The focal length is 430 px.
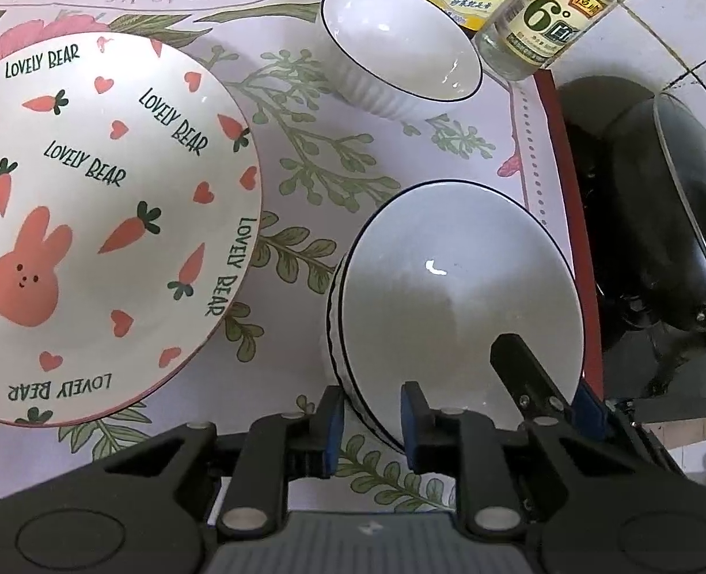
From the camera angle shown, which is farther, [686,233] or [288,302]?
[686,233]

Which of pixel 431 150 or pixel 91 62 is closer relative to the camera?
pixel 91 62

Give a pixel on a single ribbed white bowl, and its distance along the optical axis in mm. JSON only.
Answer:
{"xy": [398, 51], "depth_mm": 292}

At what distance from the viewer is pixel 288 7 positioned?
0.968 ft

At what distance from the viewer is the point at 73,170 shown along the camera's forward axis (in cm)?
18.4

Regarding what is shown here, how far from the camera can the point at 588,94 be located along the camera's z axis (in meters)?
0.45

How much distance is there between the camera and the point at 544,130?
0.38 meters

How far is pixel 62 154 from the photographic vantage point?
0.18 m

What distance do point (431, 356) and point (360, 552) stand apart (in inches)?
5.74

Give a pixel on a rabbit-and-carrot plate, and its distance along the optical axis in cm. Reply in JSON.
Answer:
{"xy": [70, 227], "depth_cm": 17.7}

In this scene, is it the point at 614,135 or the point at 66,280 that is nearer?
the point at 66,280

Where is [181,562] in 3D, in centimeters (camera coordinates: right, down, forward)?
(-2.4, 3.8, 4.7)

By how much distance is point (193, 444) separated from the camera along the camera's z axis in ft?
0.27

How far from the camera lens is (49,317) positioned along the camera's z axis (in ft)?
0.54

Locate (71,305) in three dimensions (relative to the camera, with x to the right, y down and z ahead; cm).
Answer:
(-13.1, 0.8, 16.9)

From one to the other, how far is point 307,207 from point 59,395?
6.80 inches

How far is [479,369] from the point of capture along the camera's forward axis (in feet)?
0.65

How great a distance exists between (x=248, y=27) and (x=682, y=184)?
1.242 feet

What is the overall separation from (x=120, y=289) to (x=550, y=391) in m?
0.20
